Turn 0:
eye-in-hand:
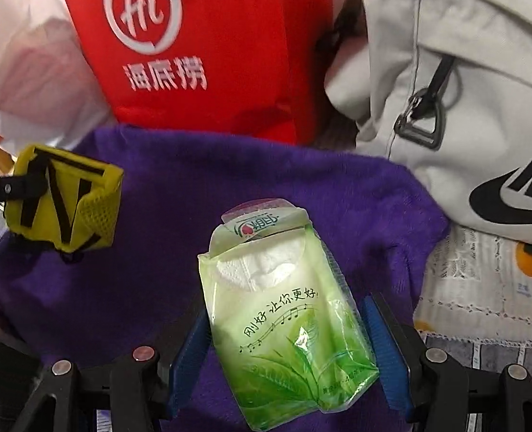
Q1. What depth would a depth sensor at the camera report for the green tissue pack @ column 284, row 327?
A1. 9.5 centimeters from the camera.

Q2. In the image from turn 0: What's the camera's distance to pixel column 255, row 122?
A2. Its depth is about 22.2 centimeters.

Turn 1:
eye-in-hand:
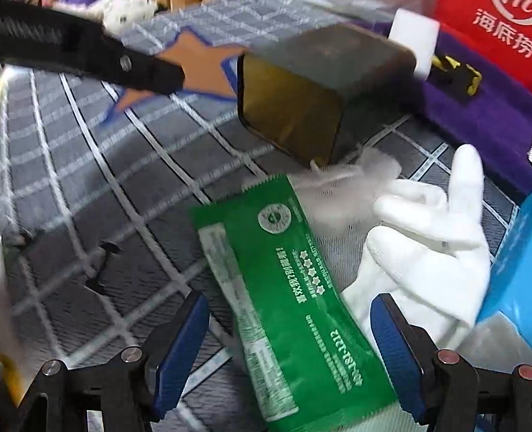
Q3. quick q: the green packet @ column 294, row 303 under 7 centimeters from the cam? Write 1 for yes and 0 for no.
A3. 0

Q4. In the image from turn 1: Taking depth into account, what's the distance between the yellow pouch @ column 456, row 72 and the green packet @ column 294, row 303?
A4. Somewhere around 30.9 centimeters.

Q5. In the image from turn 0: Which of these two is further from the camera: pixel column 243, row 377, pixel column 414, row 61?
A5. That's pixel column 414, row 61.

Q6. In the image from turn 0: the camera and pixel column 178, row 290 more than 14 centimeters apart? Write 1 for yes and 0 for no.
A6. 1

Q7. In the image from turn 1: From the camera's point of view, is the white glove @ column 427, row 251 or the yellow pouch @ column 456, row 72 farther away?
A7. The farther one is the yellow pouch.

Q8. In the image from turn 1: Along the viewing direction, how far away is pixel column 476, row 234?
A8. It's 10.4 centimeters away.

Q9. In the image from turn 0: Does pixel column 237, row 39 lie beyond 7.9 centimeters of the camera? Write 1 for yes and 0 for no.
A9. 1

